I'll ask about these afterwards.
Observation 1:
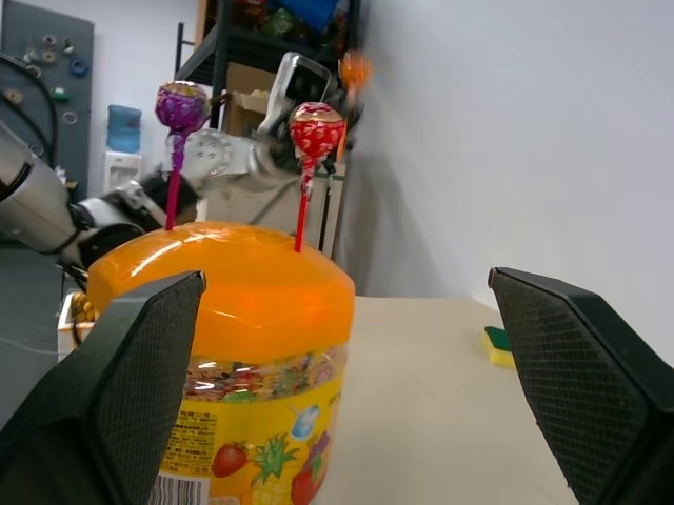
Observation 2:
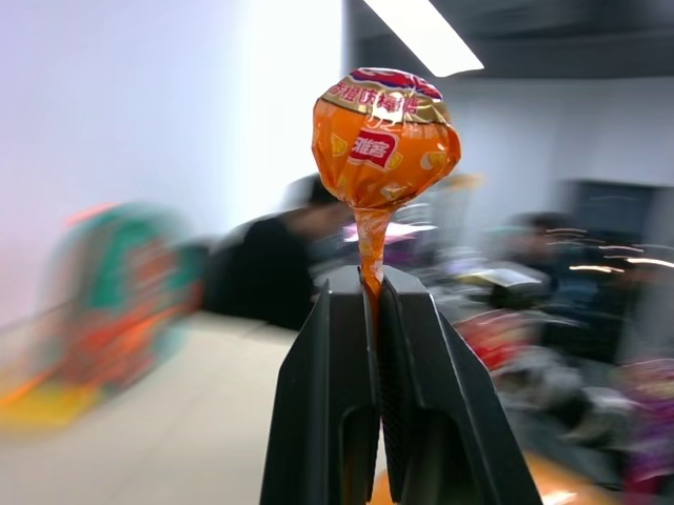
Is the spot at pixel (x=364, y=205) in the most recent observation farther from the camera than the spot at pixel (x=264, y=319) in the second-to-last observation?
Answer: no
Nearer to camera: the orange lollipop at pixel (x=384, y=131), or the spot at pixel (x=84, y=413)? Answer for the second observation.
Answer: orange lollipop at pixel (x=384, y=131)
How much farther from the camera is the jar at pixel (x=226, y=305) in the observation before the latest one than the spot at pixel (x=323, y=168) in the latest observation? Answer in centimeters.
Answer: 8.3
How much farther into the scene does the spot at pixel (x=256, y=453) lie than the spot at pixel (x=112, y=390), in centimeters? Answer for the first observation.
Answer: 13.3
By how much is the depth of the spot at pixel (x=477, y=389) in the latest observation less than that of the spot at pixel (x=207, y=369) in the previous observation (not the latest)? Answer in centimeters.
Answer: 11.7
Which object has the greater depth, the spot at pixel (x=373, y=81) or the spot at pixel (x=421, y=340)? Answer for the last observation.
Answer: spot at pixel (x=373, y=81)
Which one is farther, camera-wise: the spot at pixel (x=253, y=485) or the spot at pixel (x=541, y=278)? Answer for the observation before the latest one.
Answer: spot at pixel (x=253, y=485)
